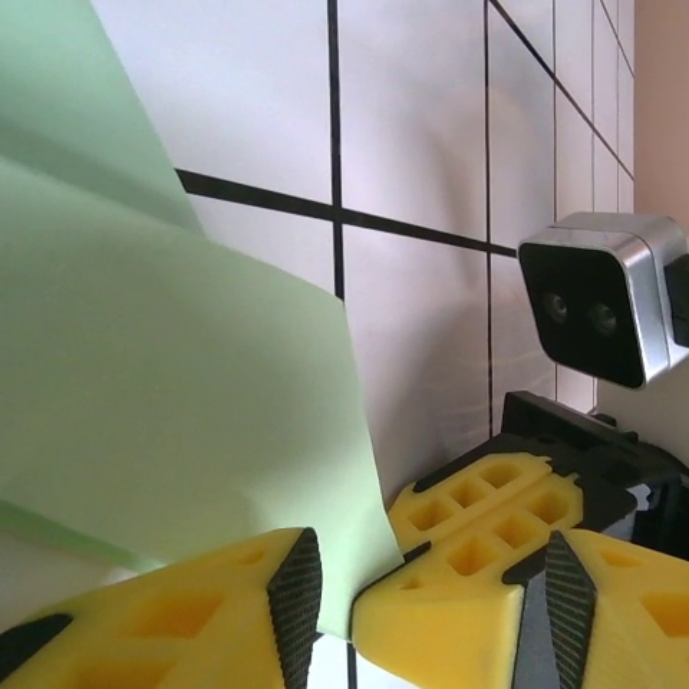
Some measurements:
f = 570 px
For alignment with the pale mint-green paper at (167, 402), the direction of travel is left.
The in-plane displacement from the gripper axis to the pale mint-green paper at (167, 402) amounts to 4.6 cm left and 2.0 cm up.
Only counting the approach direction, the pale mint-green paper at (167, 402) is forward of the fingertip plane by 1.4 cm.
